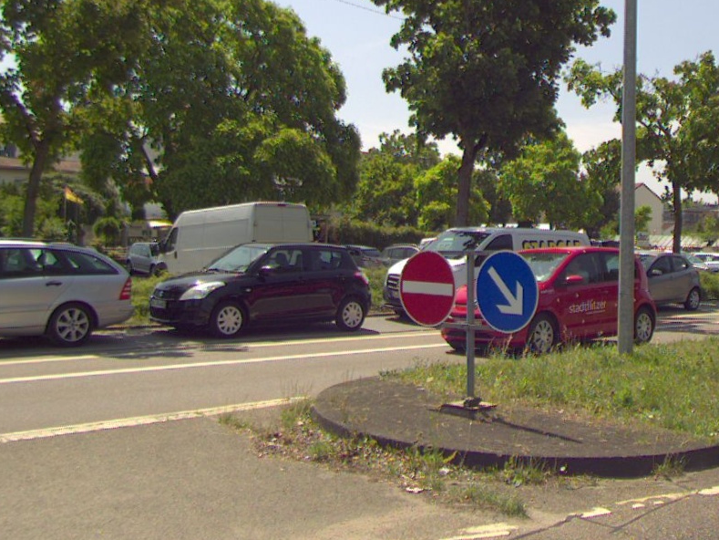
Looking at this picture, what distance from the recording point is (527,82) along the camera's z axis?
2091cm

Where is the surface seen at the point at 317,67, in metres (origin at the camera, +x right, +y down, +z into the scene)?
(-1.98, -9.56, 44.25)

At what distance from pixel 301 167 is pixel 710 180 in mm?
17149

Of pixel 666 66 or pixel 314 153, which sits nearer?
pixel 666 66

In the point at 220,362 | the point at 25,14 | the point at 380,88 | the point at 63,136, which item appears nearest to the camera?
the point at 220,362

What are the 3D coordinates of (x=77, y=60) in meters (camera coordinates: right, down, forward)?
(-4.35, -3.14, 14.40)

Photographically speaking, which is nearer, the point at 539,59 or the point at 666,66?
the point at 539,59

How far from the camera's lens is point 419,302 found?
7.24 meters

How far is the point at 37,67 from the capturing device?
1551cm

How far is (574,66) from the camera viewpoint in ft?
86.0

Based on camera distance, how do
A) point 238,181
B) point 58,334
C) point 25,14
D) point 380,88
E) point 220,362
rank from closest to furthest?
point 220,362 < point 58,334 < point 25,14 < point 380,88 < point 238,181

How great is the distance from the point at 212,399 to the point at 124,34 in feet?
25.3

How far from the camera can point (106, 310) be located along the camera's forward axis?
43.9ft

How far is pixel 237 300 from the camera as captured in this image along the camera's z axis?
48.0 ft

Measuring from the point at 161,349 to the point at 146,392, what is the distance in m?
4.03

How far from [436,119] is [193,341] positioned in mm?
9453

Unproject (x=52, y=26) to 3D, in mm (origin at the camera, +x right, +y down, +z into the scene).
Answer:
(-4717, -3625, 14352)

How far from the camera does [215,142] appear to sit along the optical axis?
3933cm

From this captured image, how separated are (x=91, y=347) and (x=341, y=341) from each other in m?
3.61

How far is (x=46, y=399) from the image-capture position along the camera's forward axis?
27.8 feet

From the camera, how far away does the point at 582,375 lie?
27.7 ft

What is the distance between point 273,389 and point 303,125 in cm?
4141

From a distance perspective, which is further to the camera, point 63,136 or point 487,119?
point 487,119
